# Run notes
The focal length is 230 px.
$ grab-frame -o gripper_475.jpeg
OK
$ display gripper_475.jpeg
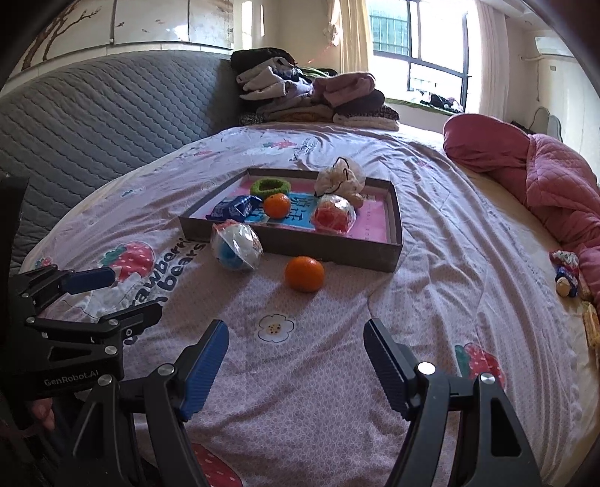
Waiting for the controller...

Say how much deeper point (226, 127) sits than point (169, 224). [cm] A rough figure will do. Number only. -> 82
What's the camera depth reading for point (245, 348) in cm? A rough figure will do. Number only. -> 18
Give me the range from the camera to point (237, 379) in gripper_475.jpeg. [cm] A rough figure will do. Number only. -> 16
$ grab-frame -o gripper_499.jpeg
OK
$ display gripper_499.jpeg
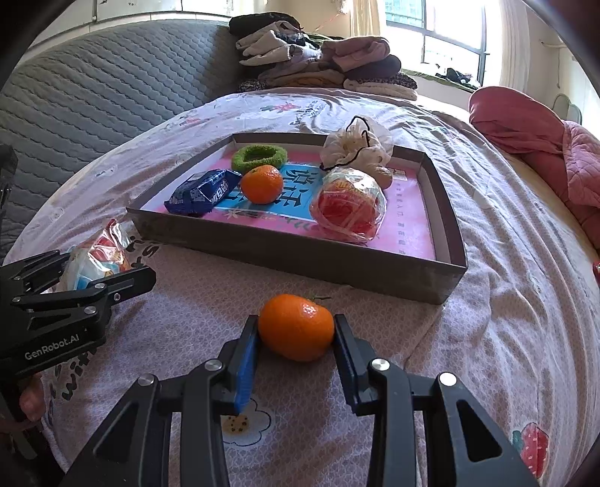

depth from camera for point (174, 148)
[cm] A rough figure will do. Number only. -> 39
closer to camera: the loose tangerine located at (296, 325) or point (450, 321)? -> loose tangerine located at (296, 325)
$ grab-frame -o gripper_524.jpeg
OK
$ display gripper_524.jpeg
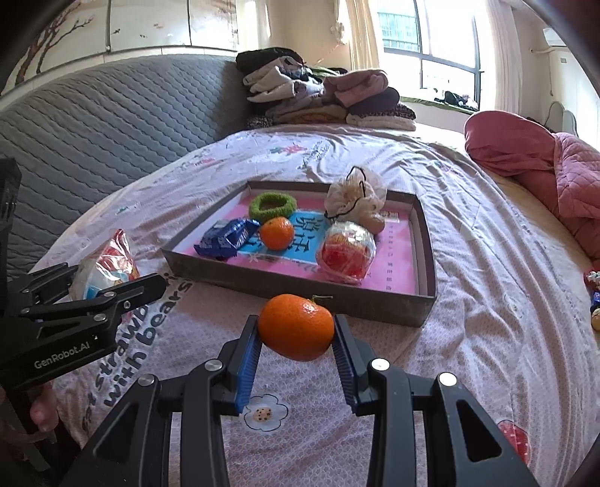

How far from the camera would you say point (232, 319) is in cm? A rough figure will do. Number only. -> 20
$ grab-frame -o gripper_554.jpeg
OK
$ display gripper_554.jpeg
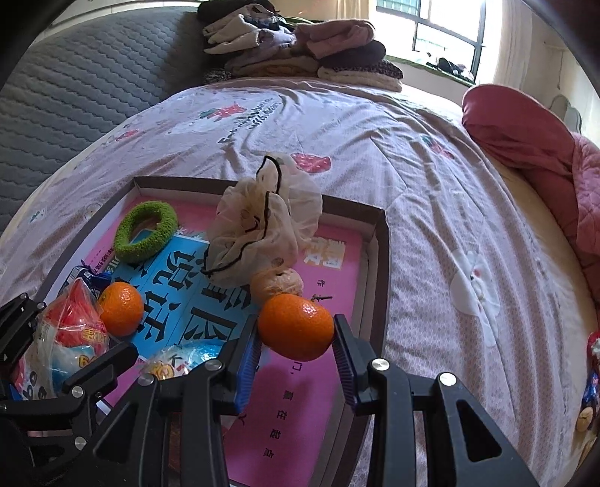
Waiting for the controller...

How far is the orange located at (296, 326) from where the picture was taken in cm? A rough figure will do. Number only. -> 10
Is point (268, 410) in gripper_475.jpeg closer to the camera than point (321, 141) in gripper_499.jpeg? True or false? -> True
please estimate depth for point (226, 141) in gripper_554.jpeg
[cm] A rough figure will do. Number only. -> 32
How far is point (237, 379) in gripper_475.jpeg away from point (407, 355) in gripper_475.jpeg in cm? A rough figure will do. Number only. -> 13
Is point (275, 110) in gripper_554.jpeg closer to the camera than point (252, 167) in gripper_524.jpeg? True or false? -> True
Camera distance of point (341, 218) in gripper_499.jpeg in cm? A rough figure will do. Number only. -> 14
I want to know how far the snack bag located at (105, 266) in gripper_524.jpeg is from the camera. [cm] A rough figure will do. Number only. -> 11
